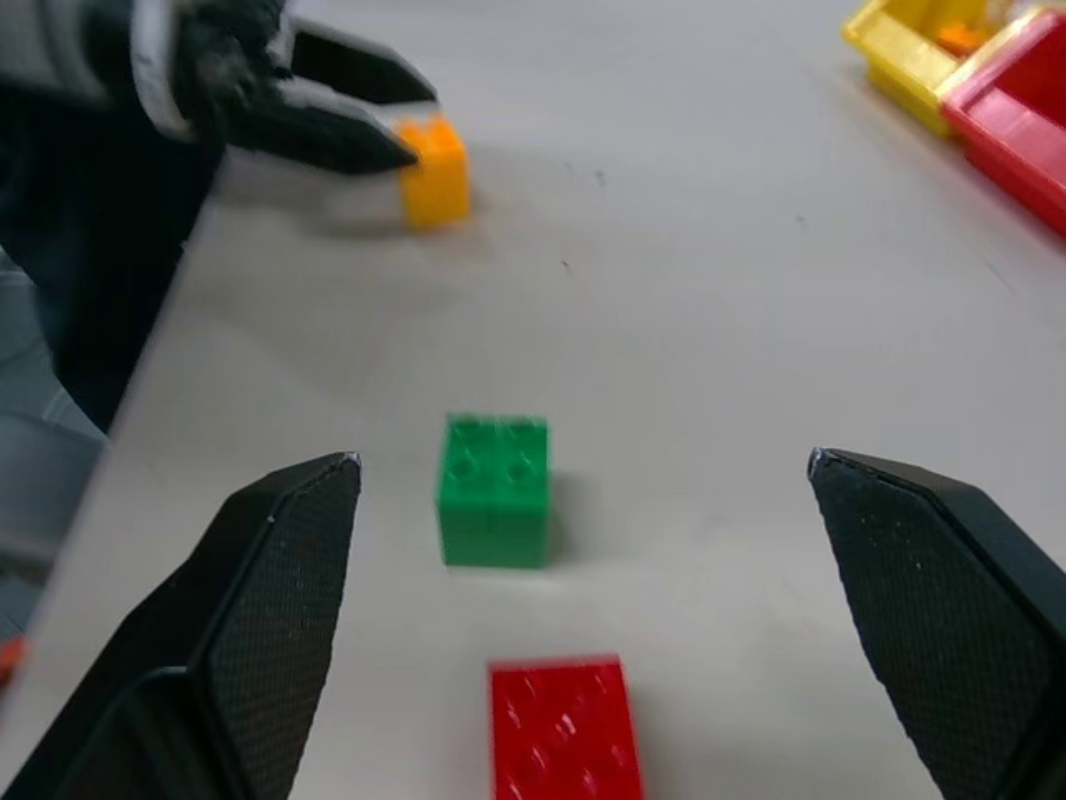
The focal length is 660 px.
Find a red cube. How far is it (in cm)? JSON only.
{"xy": [563, 730], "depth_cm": 13.9}
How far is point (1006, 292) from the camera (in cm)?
30.8
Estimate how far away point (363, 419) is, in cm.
23.1
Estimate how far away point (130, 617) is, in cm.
6.1
